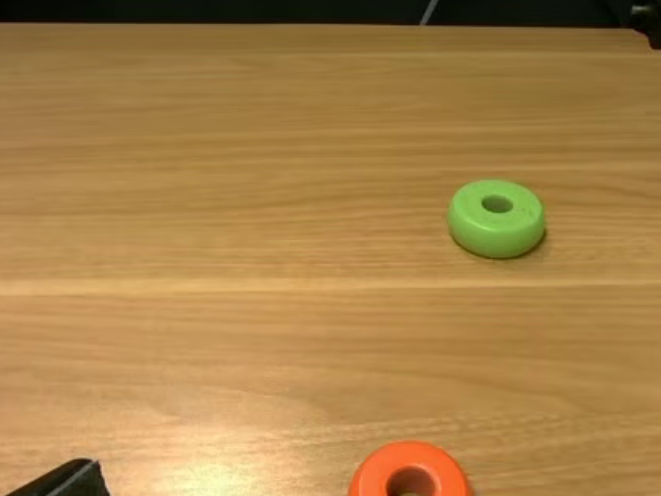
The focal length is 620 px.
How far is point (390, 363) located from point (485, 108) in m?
0.253

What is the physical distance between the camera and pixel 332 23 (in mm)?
649

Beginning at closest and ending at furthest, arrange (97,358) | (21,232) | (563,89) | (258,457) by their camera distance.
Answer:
(258,457), (97,358), (21,232), (563,89)

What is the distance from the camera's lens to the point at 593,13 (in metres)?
0.625

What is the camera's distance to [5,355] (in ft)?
0.948

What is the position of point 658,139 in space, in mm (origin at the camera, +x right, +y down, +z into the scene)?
(228, -76, 414)

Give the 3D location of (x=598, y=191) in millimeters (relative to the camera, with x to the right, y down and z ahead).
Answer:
(164, -35, 367)

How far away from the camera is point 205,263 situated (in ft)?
1.089

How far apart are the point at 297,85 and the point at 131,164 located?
14.9 cm

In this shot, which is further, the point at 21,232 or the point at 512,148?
the point at 512,148

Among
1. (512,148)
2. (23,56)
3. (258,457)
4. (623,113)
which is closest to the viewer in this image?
(258,457)

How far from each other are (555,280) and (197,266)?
185 mm

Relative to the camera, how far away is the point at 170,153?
1.376ft

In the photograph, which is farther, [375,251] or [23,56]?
[23,56]

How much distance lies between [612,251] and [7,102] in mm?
431

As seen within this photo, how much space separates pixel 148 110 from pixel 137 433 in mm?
279

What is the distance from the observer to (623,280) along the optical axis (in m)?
0.306

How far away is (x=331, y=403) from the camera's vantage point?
25.8 centimetres

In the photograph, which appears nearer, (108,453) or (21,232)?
(108,453)

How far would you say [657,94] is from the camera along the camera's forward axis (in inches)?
18.29

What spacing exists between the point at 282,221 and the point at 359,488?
183mm

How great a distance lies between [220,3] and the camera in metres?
0.639

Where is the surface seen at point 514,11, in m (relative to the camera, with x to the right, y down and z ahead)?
(0.188, -0.241, 0.629)
